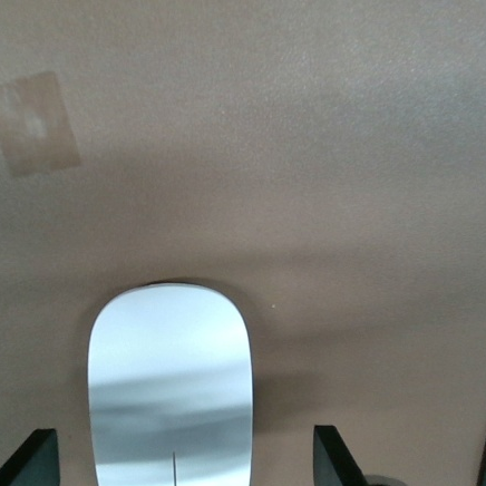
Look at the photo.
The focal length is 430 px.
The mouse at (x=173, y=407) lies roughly 1.6 cm from the fingertips.
